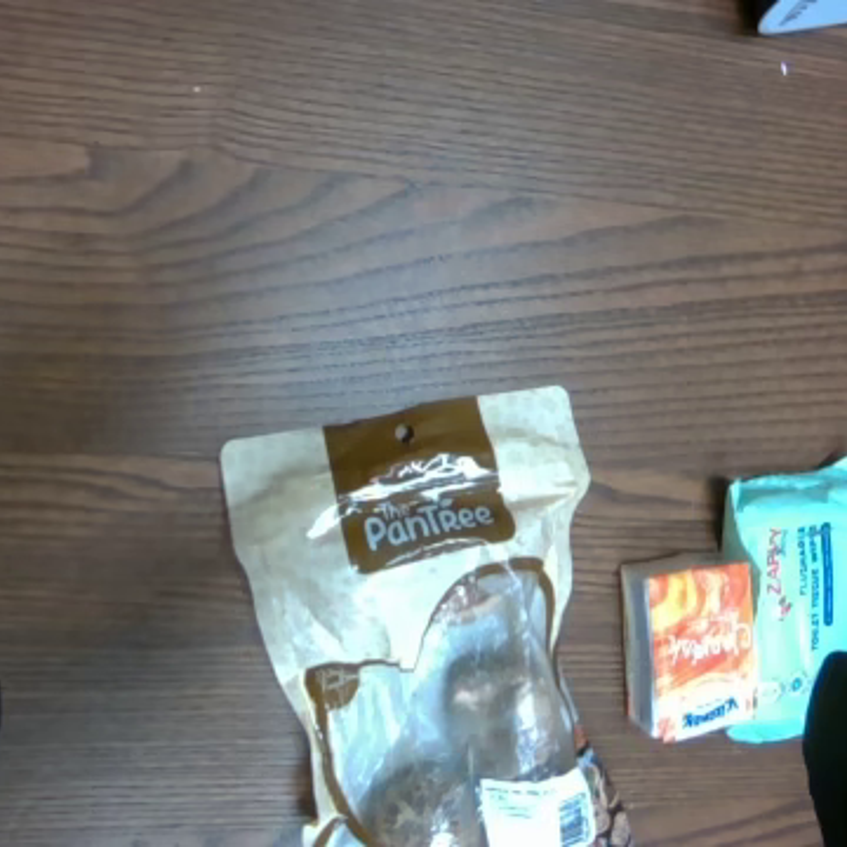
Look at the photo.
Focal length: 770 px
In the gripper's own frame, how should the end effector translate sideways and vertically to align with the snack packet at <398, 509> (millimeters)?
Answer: Move 5 millimeters right and 95 millimeters down.
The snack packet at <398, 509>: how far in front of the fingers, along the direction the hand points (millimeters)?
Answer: Looks like 192 millimeters.
